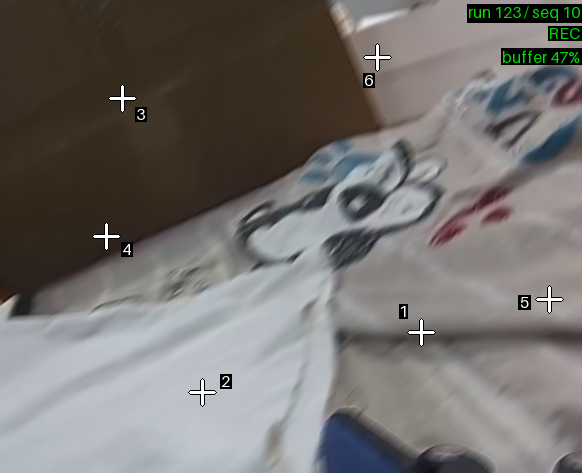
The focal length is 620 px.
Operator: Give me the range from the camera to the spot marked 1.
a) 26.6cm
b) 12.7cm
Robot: a
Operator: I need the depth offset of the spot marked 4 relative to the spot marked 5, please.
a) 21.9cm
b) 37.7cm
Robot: b
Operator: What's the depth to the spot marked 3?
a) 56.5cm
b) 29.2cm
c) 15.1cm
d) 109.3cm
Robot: a
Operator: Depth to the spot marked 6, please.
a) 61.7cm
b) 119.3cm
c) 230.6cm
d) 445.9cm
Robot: a
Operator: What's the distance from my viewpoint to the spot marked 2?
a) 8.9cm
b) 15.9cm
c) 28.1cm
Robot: c
